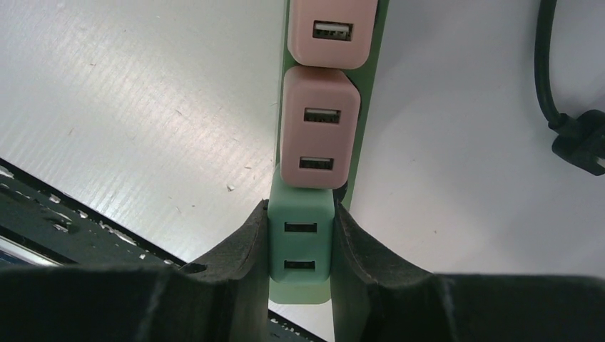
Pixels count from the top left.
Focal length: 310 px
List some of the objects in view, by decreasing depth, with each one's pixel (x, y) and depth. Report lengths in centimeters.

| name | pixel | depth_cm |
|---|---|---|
| black cable | [556, 120] | 18.8 |
| green plastic strip | [363, 78] | 14.8 |
| pink plastic block | [320, 108] | 10.6 |
| pink plastic block | [329, 33] | 9.7 |

